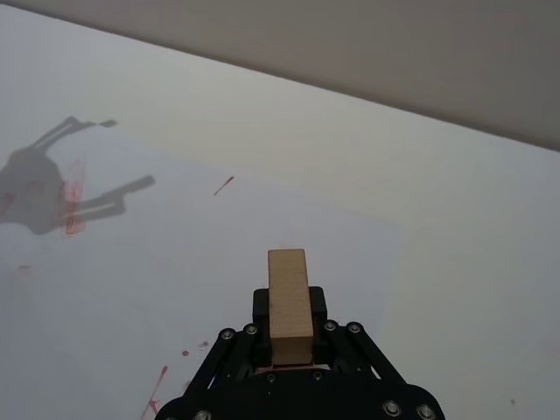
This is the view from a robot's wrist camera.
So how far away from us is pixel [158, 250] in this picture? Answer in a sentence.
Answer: Looking through the camera, pixel [158, 250] is about 8.2 inches away.
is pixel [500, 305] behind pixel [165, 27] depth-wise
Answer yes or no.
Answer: No
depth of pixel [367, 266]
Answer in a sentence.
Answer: Pixel [367, 266] is at a depth of 8.0 inches.
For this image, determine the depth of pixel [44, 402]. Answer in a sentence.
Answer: By my estimate, pixel [44, 402] is 6.6 inches from the camera.
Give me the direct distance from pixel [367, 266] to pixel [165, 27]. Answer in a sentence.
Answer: The straight-line distance between pixel [367, 266] and pixel [165, 27] is 12.7 inches.
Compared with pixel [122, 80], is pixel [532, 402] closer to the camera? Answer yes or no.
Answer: Yes
